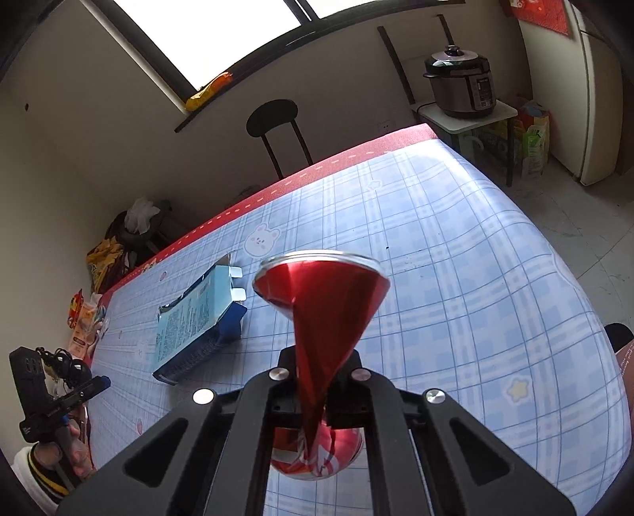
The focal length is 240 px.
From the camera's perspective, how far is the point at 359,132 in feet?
3.55

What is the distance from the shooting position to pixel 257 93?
2.841 feet

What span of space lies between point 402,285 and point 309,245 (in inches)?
4.61

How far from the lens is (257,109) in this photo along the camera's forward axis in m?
0.79

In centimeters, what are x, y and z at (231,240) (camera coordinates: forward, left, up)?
(36.6, 13.2, 3.7)

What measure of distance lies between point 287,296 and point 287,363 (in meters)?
0.03

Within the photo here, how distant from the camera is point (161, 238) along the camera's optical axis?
4.073ft

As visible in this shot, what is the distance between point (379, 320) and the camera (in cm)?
18.1

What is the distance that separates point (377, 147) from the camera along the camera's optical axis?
31.1 centimetres

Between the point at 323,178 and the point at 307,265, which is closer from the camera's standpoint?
the point at 307,265

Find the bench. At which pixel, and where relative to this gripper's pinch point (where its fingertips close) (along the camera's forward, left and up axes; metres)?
[456, 278], offset (0.034, -0.106, 0.026)

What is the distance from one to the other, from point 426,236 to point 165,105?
1.24m

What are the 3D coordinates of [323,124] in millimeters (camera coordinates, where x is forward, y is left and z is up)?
(1035, -39, 665)

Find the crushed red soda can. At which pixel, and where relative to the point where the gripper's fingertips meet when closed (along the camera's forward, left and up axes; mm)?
(321, 302), offset (-50, -1, 24)

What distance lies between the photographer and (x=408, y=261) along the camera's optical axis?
0.20 m

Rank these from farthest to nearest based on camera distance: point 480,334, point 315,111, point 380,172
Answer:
point 315,111 → point 380,172 → point 480,334

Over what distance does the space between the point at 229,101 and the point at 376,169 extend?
0.97 metres

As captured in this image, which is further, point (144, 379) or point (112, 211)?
point (112, 211)

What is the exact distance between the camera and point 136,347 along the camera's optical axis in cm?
36.8
